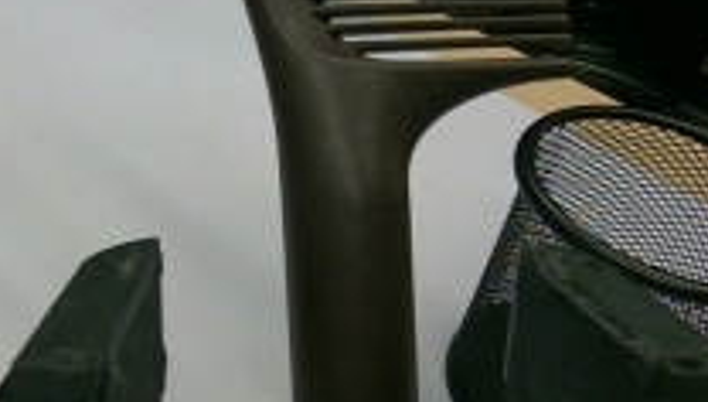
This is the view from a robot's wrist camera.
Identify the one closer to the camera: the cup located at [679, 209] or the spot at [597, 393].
The spot at [597, 393] is nearer the lens.

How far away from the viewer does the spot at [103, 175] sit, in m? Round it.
It's about 0.34 metres away.

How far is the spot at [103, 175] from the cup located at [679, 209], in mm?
Close to 237 millimetres.

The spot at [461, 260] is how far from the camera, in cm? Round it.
Roughly 33 centimetres from the viewpoint.

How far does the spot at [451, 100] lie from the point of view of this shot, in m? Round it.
About 0.11 metres from the camera.

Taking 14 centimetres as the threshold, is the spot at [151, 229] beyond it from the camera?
Yes

